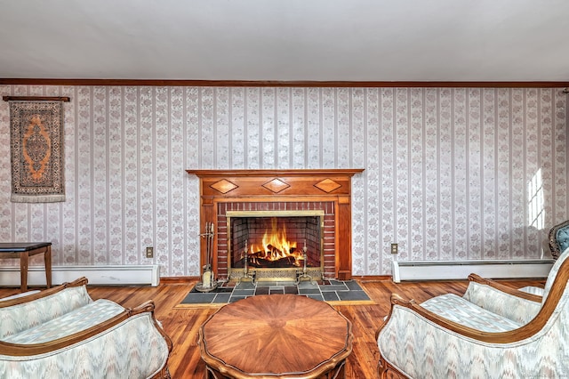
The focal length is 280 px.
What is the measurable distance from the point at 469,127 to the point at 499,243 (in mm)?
1486

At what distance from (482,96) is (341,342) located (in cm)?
364

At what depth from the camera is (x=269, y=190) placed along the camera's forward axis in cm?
336

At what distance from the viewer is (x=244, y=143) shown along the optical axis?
3414 millimetres

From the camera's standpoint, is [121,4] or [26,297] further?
[121,4]

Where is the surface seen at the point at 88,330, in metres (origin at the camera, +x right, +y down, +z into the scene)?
(-0.84, 0.61, 1.20)

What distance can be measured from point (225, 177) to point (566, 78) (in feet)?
14.0

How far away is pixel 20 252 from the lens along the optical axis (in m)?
2.72

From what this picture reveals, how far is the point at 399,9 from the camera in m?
2.05

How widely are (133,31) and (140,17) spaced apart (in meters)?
0.24

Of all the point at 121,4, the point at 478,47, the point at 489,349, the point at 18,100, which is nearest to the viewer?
the point at 489,349

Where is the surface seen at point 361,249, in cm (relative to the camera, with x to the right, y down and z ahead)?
(95, 74, 345)

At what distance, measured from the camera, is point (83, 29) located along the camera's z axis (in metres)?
2.29

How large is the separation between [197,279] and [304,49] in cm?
281

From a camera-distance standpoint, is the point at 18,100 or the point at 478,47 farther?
the point at 18,100

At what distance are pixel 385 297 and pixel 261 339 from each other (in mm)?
2073

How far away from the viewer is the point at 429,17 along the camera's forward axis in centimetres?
215

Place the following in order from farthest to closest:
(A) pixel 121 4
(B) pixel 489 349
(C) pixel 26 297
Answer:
(A) pixel 121 4, (C) pixel 26 297, (B) pixel 489 349

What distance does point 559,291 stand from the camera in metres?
0.94

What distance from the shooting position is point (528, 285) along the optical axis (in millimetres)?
3229

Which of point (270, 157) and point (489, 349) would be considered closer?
point (489, 349)

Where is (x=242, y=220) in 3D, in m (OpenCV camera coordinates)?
(-0.53, 0.38, 3.48)

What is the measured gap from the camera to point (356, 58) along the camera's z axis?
9.16 feet
